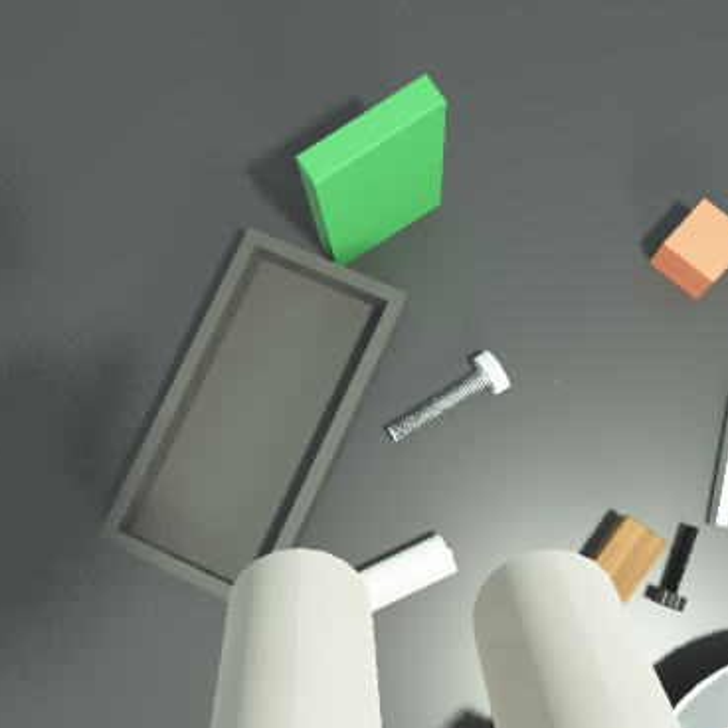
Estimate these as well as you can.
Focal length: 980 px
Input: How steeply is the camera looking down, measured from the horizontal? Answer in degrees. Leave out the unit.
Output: 78
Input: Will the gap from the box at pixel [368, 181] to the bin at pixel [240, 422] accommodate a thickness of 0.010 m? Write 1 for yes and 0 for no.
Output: 0
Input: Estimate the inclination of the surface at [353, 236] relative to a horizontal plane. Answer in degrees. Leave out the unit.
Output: 90
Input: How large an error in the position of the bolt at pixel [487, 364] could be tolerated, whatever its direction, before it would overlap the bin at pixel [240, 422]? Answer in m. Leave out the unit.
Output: 0.015
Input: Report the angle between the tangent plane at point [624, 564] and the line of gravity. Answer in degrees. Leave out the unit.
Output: 90
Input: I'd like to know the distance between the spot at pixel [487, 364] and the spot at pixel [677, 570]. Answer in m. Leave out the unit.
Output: 0.121
